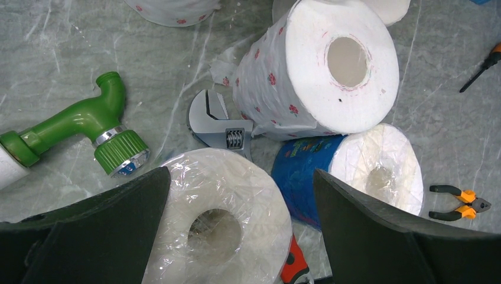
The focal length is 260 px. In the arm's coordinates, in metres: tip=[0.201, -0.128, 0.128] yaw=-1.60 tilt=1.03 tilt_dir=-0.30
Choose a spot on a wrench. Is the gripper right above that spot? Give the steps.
Wrench: at (221, 127)
Going straight down, the gripper lands at: (229, 172)
Gap right in the picture ≈ 0.022 m (measured in the arm's xy plane; from this camera angle, the point appears left of the landing spot)
Gap up in the picture ≈ 0.043 m
Picture right, in the arm's axes = (cos(yaw), sin(yaw)) = (cos(-1.60), sin(-1.60)) = (-0.029, -1.000)
Picture up, in the arm's axes = (-sin(yaw), cos(yaw)) = (1.000, -0.029)
Move = gap right × picture right + gap up × picture up = 0.022 × (-0.029, -1.000) + 0.043 × (1.000, -0.029) = (0.042, -0.023) m
Goal = tip + move = (0.201, -0.128) + (0.042, -0.023) = (0.243, -0.151) m
Length of the move = √(0.042² + (-0.023)²) = 0.048 m
Lined up (within 0.02 m)? 0.048 ≥ 0.02, so no
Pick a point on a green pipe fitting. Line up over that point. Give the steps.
Green pipe fitting: at (77, 127)
Going straight down, the gripper lands at: (229, 172)
Gap right in the picture ≈ -0.100 m
Gap up in the picture ≈ 0.033 m
Picture right, in the arm's axes = (cos(yaw), sin(yaw)) = (cos(-1.60), sin(-1.60)) = (-0.029, -1.000)
Picture up, in the arm's axes = (-sin(yaw), cos(yaw)) = (1.000, -0.029)
Move = gap right × picture right + gap up × picture up = -0.100 × (-0.029, -1.000) + 0.033 × (1.000, -0.029) = (0.036, 0.099) m
Goal = tip + move = (0.201, -0.128) + (0.036, 0.099) = (0.237, -0.029) m
Length of the move = √(0.036² + 0.099²) = 0.105 m
Lined up before moving (within 0.02 m)? 0.105 ≥ 0.02, so no
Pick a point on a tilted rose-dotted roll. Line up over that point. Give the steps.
Tilted rose-dotted roll: at (313, 65)
Going straight down, the gripper lands at: (229, 172)
Gap right in the picture ≈ 0.057 m
Gap up in the picture ≈ 0.077 m
Picture right, in the arm's axes = (cos(yaw), sin(yaw)) = (cos(-1.60), sin(-1.60)) = (-0.029, -1.000)
Picture up, in the arm's axes = (-sin(yaw), cos(yaw)) = (1.000, -0.029)
Move = gap right × picture right + gap up × picture up = 0.057 × (-0.029, -1.000) + 0.077 × (1.000, -0.029) = (0.075, -0.059) m
Goal = tip + move = (0.201, -0.128) + (0.075, -0.059) = (0.276, -0.187) m
Length of the move = √(0.075² + (-0.059)²) = 0.095 m
Lined up before moving (within 0.02 m)? 0.095 ≥ 0.02, so no
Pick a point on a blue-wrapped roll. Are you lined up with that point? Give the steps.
Blue-wrapped roll: at (366, 171)
Going straight down, the gripper lands at: (229, 172)
Gap right in the picture ≈ 0.120 m
Gap up in the picture ≈ 0.001 m
Picture right, in the arm's axes = (cos(yaw), sin(yaw)) = (cos(-1.60), sin(-1.60)) = (-0.029, -1.000)
Picture up, in the arm's axes = (-sin(yaw), cos(yaw)) = (1.000, -0.029)
Move = gap right × picture right + gap up × picture up = 0.120 × (-0.029, -1.000) + 0.001 × (1.000, -0.029) = (-0.002, -0.120) m
Goal = tip + move = (0.201, -0.128) + (-0.002, -0.120) = (0.199, -0.248) m
Length of the move = √((-0.002)² + (-0.120)²) = 0.120 m
Lined up (within 0.02 m)? 0.120 ≥ 0.02, so no
